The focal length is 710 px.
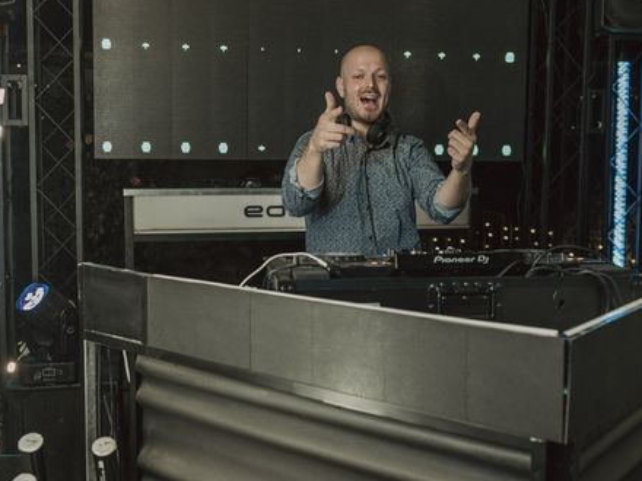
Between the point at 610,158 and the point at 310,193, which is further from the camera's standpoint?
the point at 610,158

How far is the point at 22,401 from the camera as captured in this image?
297 centimetres

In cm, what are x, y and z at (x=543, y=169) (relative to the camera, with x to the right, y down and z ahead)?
(138, -44, 447)

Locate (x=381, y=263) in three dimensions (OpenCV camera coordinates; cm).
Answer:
(10, 4, 124)

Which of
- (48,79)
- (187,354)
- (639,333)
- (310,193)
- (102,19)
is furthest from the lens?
(48,79)

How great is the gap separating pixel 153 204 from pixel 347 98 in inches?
85.3

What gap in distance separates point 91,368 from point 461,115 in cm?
385

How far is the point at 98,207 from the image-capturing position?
16.6 feet

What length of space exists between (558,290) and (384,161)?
1.19m

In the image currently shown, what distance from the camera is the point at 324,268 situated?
120 cm

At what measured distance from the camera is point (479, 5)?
451 centimetres

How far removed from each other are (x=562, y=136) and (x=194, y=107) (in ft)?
8.09

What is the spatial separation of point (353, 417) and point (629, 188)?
408cm

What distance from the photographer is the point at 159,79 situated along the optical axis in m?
4.20

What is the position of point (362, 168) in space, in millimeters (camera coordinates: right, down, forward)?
(133, -233, 2294)

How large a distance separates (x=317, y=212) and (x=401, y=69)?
8.05ft

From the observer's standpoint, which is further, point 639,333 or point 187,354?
point 187,354

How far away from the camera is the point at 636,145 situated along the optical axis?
441 cm

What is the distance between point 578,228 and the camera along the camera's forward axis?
14.2 ft

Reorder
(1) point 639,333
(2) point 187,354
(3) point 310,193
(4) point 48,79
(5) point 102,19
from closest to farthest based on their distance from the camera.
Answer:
(1) point 639,333, (2) point 187,354, (3) point 310,193, (5) point 102,19, (4) point 48,79

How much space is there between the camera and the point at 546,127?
14.5 ft

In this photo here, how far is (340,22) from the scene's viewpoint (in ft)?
14.3
